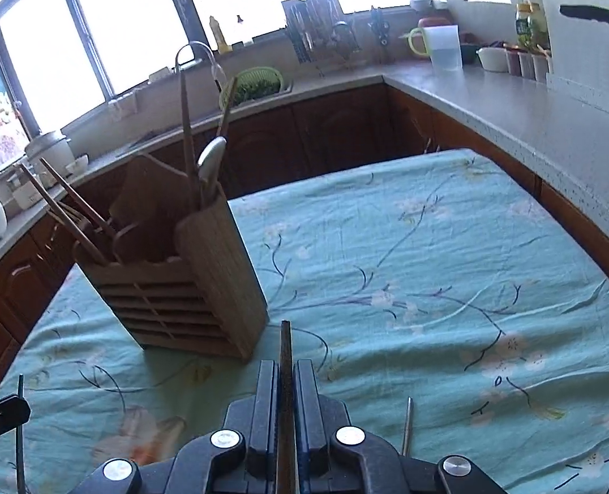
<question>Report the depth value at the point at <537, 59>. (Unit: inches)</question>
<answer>approx. 25.7in</answer>
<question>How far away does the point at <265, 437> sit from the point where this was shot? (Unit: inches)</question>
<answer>approx. 2.8in</answer>
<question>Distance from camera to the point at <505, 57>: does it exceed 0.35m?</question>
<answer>yes</answer>
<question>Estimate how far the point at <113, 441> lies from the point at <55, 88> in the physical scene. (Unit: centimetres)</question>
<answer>approx. 234.6cm</answer>
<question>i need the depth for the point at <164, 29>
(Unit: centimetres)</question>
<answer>approx. 157.2cm</answer>
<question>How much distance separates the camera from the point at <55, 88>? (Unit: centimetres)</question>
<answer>approx. 165.3cm</answer>
